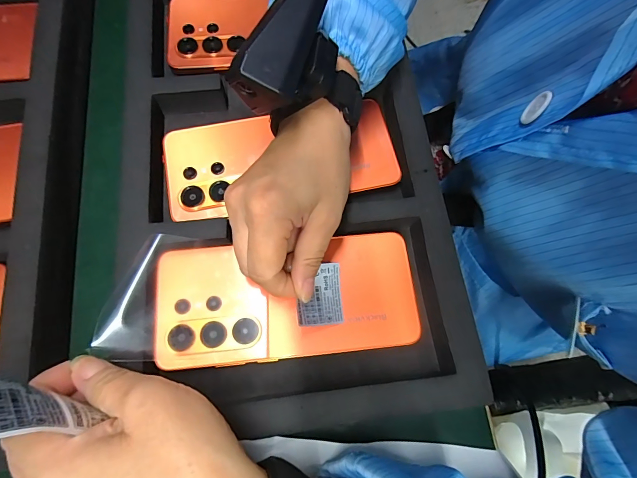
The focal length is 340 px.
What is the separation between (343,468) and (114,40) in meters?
0.372

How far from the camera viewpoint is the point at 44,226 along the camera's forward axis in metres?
0.225

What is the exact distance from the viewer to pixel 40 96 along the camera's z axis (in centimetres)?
24.8

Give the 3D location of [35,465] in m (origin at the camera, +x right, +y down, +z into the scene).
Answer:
(-0.107, 0.085, 0.130)

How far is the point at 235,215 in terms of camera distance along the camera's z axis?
0.195 meters

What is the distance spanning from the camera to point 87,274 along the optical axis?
25.1 cm

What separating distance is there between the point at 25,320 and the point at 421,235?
0.255m

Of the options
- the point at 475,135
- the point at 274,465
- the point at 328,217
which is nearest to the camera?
the point at 274,465

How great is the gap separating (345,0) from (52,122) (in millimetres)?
215

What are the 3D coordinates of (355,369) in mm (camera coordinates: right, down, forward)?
(24, 86, 227)

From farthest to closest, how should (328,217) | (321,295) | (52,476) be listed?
(321,295) > (328,217) > (52,476)

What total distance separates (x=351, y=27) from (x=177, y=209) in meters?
0.163

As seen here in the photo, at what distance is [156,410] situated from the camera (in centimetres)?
14.4

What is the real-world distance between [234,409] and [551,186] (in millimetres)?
231

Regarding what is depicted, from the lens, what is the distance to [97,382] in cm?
16.3

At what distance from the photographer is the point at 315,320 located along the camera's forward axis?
0.716ft

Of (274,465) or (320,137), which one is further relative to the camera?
(320,137)

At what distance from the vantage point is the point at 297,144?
0.660 ft

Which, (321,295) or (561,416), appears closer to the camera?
(321,295)

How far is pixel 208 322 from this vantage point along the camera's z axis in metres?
0.221

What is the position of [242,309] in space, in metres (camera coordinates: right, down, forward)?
(-0.050, 0.046, 0.225)

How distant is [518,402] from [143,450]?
389mm

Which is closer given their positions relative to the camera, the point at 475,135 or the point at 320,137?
the point at 320,137
